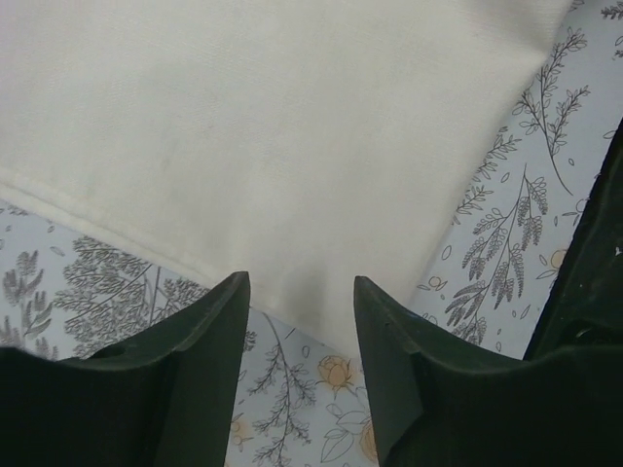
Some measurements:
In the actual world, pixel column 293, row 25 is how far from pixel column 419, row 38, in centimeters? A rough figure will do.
Around 6 cm.
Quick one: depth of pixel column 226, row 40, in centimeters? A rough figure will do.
Around 18 cm.
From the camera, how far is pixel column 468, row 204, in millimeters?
Around 193 mm.
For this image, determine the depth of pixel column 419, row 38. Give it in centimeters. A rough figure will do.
Around 18 cm.
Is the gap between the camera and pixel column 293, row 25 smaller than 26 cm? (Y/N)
Y.
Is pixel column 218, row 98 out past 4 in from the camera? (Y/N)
Y.
